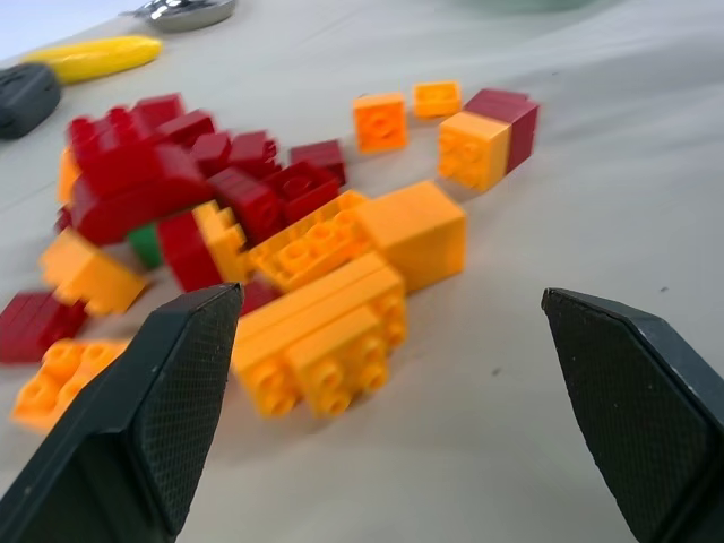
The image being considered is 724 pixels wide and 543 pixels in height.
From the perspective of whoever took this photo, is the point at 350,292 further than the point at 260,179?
No

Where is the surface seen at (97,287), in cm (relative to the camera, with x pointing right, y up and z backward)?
(-11.8, -0.7, -19.7)

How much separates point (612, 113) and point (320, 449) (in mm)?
273

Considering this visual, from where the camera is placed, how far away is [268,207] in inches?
8.28

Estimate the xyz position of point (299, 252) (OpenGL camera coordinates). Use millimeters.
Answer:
(-27, 9, -195)

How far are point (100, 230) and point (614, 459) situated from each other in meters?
0.219

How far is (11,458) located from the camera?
0.508 feet

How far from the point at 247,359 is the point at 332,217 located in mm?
87

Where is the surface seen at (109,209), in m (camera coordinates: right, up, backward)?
(-0.117, 0.029, -0.204)

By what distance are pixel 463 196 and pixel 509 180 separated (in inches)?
1.15

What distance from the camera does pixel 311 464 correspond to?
0.140 m

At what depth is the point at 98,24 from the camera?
2.000 ft

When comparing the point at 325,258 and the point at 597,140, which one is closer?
the point at 325,258

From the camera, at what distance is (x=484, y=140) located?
0.716 feet

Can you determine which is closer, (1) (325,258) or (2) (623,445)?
(2) (623,445)

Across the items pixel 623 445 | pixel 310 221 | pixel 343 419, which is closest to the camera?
pixel 623 445

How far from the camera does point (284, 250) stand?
0.195m

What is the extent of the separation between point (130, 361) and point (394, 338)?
113mm

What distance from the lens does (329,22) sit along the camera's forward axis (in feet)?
1.733

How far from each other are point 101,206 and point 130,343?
0.534ft

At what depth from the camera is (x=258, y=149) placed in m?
0.247

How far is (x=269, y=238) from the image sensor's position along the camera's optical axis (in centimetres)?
21.6

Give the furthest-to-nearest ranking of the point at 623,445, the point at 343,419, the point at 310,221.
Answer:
1. the point at 310,221
2. the point at 343,419
3. the point at 623,445
